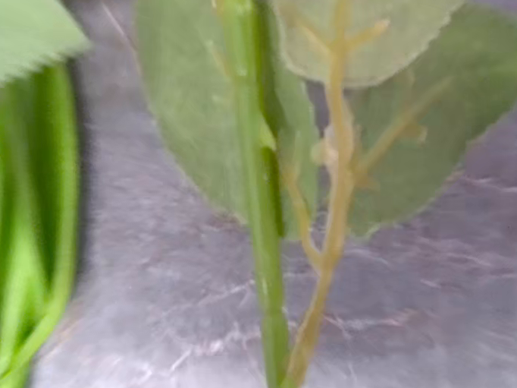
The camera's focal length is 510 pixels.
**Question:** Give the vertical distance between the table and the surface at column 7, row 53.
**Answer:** Approximately 3.0 centimetres.

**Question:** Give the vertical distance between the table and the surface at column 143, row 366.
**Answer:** Approximately 0.0 centimetres.

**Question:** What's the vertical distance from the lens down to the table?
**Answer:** Approximately 13.0 centimetres.

